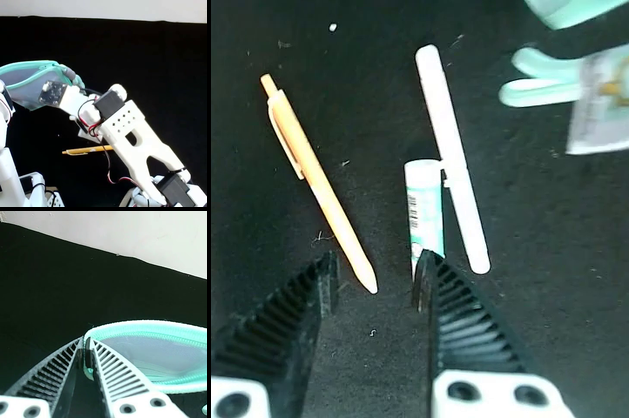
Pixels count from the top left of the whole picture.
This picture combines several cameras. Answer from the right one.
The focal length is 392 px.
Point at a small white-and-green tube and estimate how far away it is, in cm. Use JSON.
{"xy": [425, 222], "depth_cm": 23.7}
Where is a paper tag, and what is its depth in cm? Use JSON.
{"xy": [602, 104], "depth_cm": 24.6}
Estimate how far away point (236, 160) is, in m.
0.234
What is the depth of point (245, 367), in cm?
8.6
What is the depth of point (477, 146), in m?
0.247
